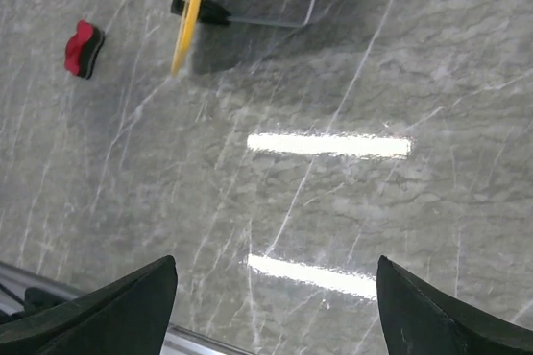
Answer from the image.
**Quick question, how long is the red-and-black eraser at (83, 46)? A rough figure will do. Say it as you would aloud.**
three inches

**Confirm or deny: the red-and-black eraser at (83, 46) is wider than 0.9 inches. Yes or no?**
yes

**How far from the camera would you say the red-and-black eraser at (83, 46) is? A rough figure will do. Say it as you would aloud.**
twenty inches

